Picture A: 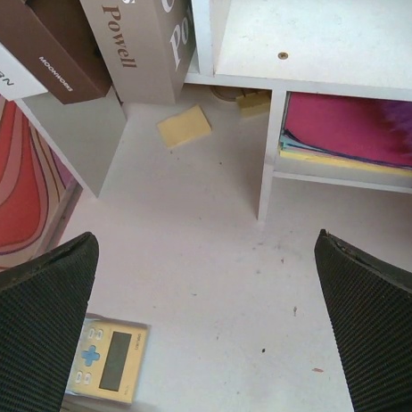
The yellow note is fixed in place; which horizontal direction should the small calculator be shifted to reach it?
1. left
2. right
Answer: 2.
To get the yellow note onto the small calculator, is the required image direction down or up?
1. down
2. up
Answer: 1.
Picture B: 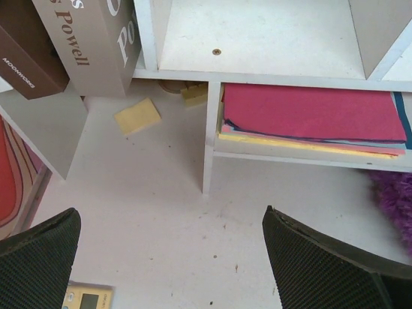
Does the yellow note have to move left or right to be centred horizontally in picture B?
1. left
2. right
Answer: 2.
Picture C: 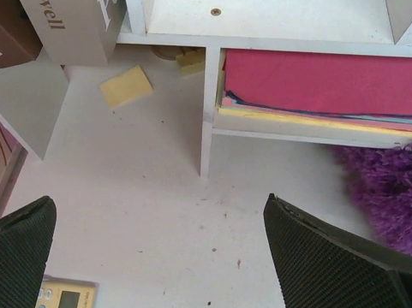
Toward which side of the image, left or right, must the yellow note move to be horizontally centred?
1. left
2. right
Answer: 2.
